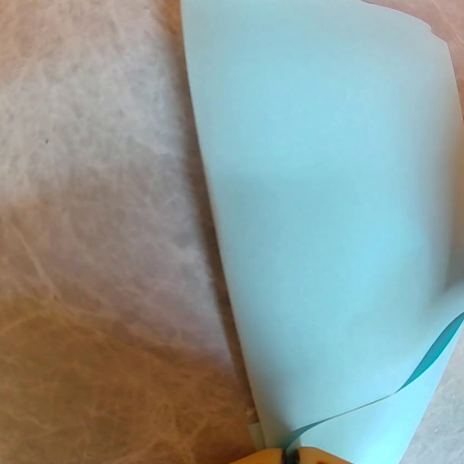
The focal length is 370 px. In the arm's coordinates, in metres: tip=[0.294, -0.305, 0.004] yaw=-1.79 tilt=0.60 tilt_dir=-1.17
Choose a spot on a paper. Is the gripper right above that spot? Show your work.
Paper: at (326, 99)
Spot straight below the gripper: (258, 442)
Error right in the image ≈ 0.014 m
Error up in the image ≈ 0.088 m
Image right, in the arm's axes = (cos(yaw), sin(yaw)) = (cos(-1.79), sin(-1.79)) = (-0.217, -0.976)
Image up, in the arm's axes = (-sin(yaw), cos(yaw)) = (0.976, -0.217)
Move = error right × image right + error up × image up = 0.014 × (-0.217, -0.976) + 0.088 × (0.976, -0.217) = (0.083, -0.033) m
Target = tip + move = (0.294, -0.305) + (0.083, -0.033) = (0.377, -0.338) m
Distance to move = √(0.083² + (-0.033)²) = 0.089 m
Lined up (within 0.02 m)? 0.089 ≥ 0.02, so no
